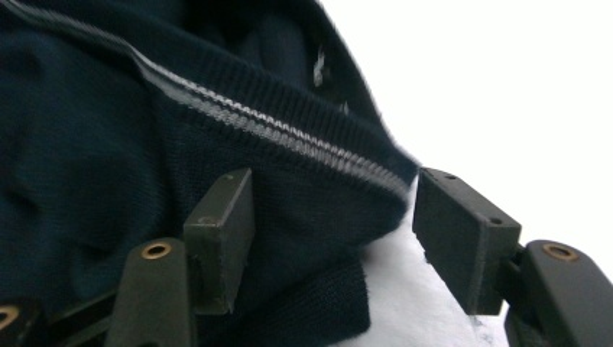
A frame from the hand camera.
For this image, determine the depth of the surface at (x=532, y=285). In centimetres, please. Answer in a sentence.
Along the camera's viewing axis, the surface at (x=532, y=285) is 6.2 centimetres out.

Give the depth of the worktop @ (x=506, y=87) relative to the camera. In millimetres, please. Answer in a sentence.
The worktop @ (x=506, y=87) lies at roughly 169 millimetres from the camera.

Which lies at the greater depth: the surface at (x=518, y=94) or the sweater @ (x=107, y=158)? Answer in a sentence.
Comparing the surface at (x=518, y=94) with the sweater @ (x=107, y=158), the object at greater depth is the surface at (x=518, y=94).

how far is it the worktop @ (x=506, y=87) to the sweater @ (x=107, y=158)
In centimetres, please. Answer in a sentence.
Measured point to point, the worktop @ (x=506, y=87) and the sweater @ (x=107, y=158) are 19.4 centimetres apart.

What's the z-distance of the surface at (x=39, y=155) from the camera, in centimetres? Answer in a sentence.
The camera sees the surface at (x=39, y=155) at a depth of 12.0 centimetres.

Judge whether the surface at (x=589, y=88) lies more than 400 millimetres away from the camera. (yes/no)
No.

